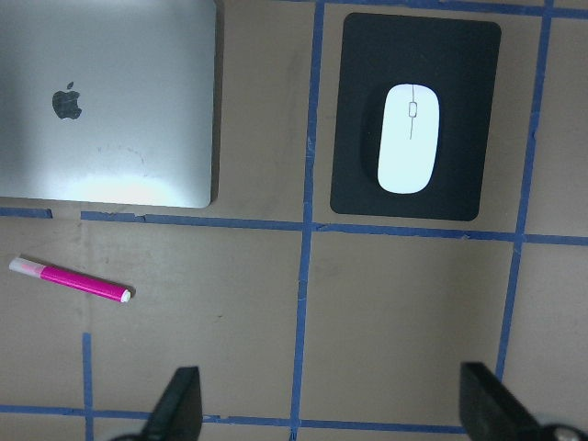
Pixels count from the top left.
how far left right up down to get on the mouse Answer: Right by 105 mm / up by 141 mm
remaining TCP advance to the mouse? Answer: 293 mm
